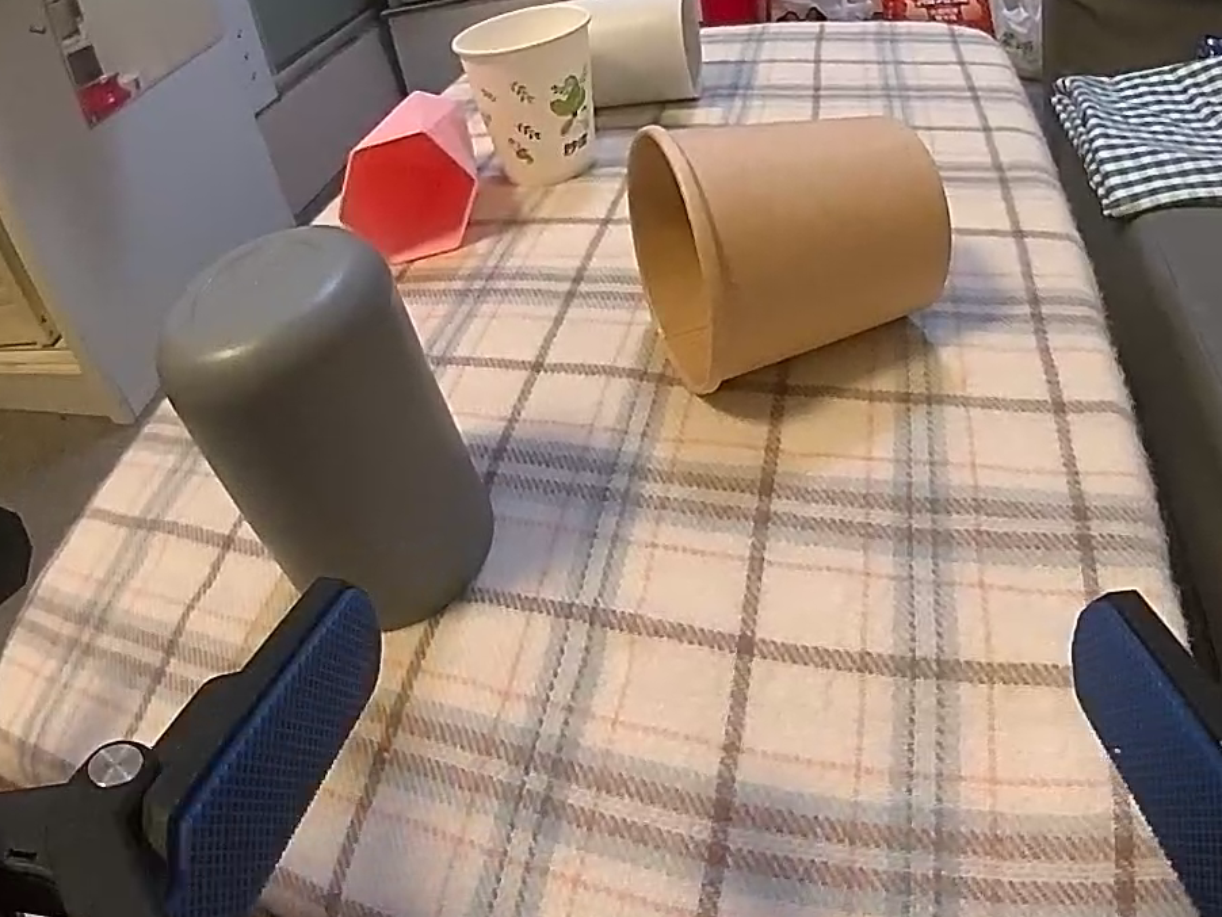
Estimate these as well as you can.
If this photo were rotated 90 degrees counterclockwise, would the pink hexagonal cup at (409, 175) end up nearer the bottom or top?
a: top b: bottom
b: bottom

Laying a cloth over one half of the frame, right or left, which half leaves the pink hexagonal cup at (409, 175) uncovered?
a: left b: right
b: right

